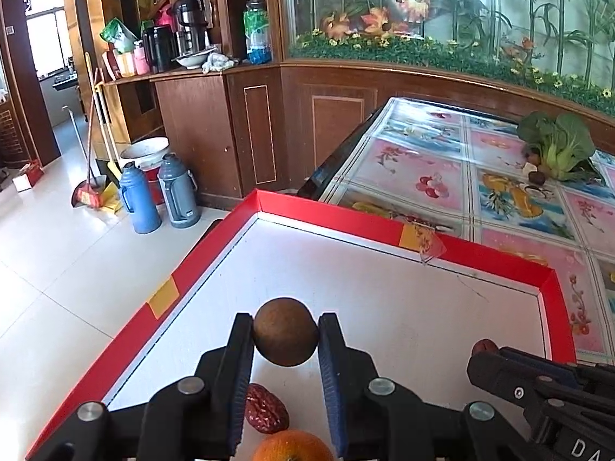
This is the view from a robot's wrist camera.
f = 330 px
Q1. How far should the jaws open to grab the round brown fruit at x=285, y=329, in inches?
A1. 0.8 inches

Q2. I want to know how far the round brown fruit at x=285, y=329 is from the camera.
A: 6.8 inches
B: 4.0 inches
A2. B: 4.0 inches

